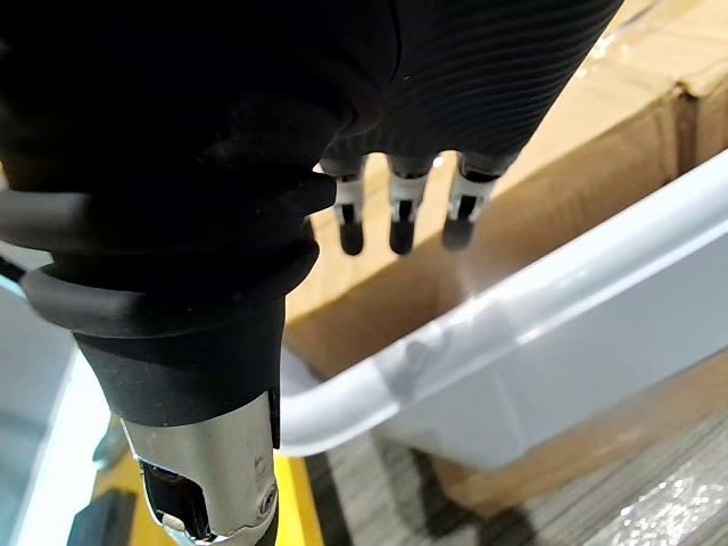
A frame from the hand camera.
In terms of depth, which comes first from the camera: the white bin at 536,330 or the point at 567,489?
the white bin at 536,330
the depth at the point at 249,469? I need it in centimeters.
7.5 cm
Is distance camera to the point at 266,320 smaller than 10 cm? True or false?
true
What's the depth of the point at 263,313 in this frame? I need it in centimeters.
6.2 cm
Tell me which of the point at 379,363 and the point at 215,518 sits nearer to the lens.
the point at 215,518
